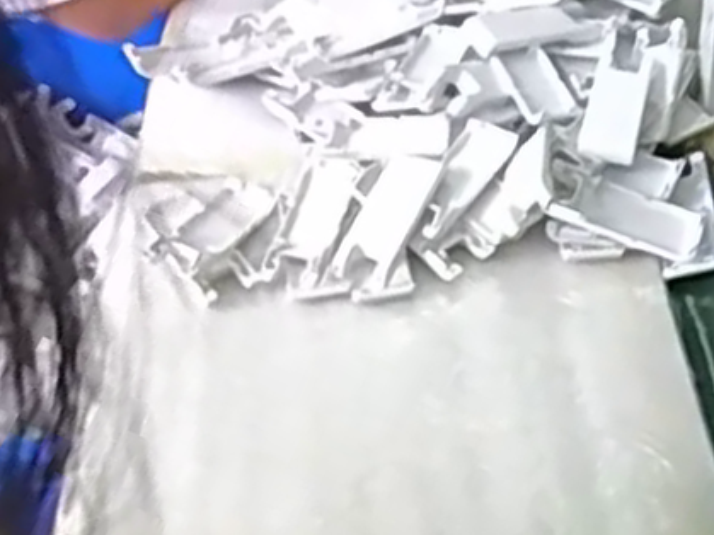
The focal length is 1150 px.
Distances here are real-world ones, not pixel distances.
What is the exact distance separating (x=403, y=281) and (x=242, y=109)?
0.674 ft

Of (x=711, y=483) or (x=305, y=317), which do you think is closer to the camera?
(x=711, y=483)

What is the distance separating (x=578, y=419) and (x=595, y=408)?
1.2 centimetres

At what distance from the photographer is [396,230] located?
74.8 cm

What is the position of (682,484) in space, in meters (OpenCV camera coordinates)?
(0.174, 0.117, 0.610)

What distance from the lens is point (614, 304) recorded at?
70.8 cm

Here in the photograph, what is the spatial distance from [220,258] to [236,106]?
15.1 cm

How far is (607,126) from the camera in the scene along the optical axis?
77.8 cm

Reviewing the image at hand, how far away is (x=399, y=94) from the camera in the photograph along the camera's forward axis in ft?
2.63

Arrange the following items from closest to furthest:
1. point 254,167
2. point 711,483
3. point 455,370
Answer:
point 711,483 < point 455,370 < point 254,167

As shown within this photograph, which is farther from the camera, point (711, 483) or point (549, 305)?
point (549, 305)

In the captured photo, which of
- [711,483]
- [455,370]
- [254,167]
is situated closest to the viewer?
[711,483]

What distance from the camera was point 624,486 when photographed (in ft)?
2.02

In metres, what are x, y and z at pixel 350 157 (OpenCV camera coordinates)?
(-0.005, -0.075, 0.792)

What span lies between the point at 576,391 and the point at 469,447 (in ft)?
0.24

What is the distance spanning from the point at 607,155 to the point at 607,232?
0.221 feet

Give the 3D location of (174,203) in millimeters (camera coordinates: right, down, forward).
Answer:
(-124, -44, 810)

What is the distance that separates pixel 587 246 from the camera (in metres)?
0.72

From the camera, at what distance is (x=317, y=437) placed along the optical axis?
2.175ft

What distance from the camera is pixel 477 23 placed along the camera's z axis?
822 millimetres

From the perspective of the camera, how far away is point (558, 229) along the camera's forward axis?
72.7 cm

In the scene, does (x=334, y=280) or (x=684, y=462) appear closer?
(x=684, y=462)

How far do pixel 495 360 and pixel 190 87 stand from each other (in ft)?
1.12
